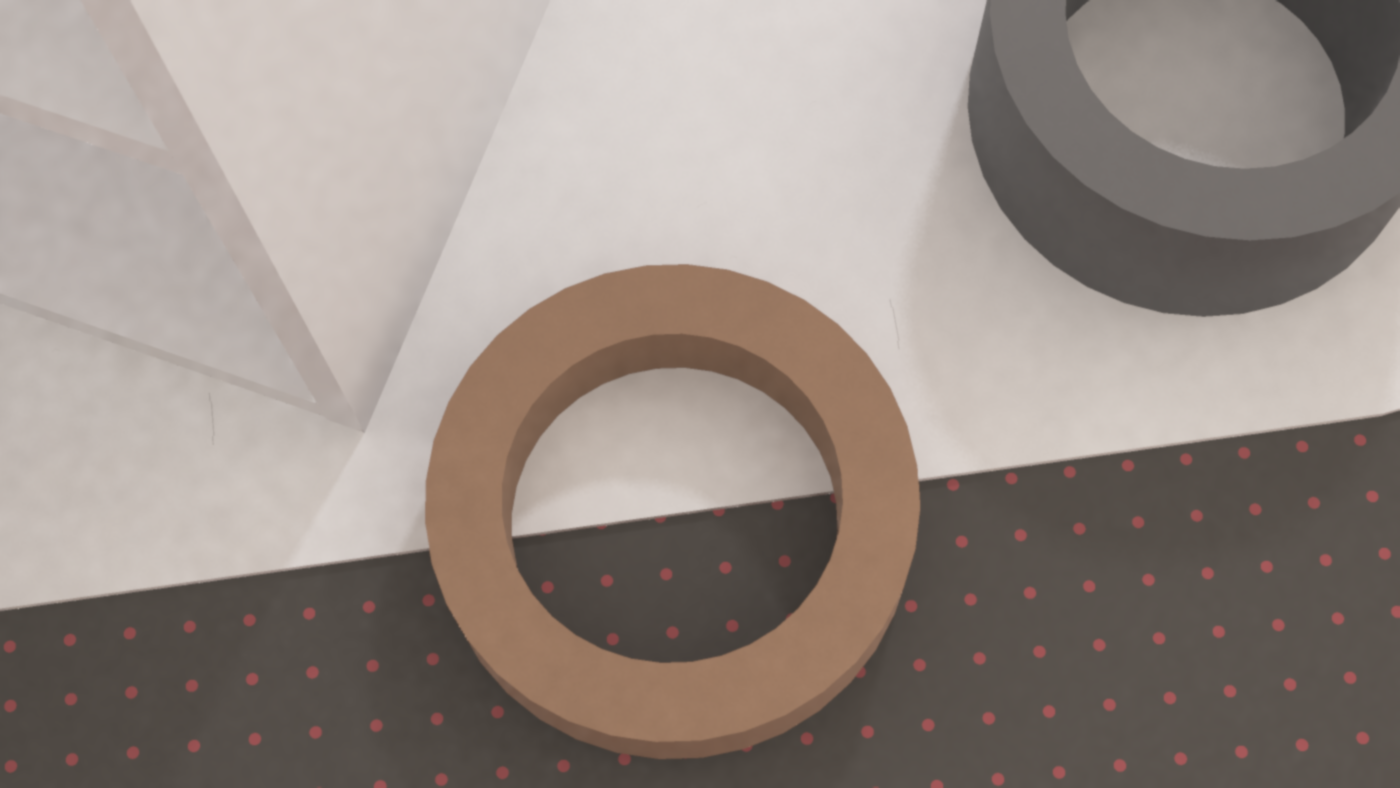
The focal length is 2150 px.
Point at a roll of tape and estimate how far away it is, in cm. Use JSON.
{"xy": [615, 346], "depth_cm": 49.0}
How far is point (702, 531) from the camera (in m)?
0.501
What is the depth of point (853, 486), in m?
0.477
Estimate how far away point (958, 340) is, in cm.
51.3
